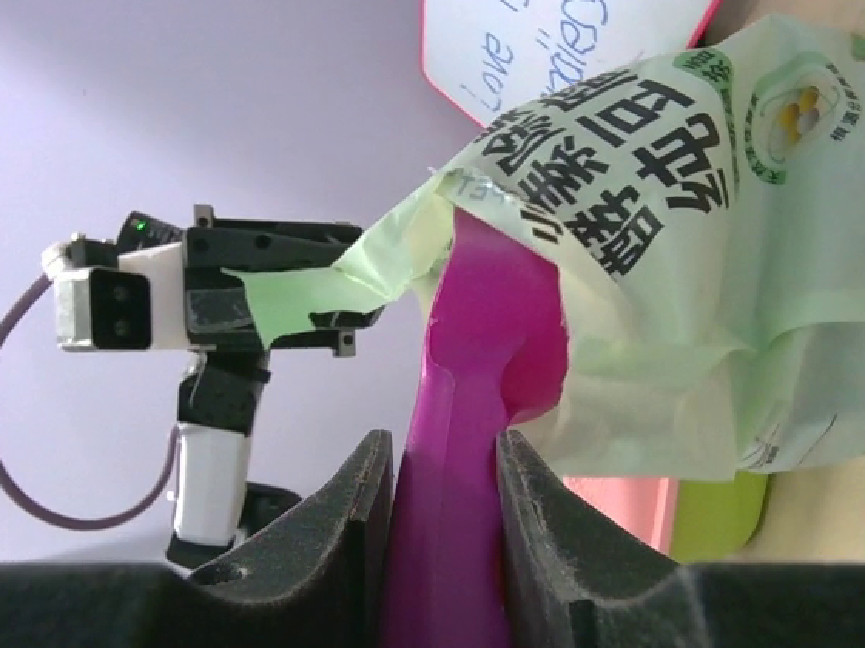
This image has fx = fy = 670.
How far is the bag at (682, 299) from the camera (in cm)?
20.1
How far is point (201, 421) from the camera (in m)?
0.499
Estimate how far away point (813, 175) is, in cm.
18.2
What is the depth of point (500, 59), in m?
0.720
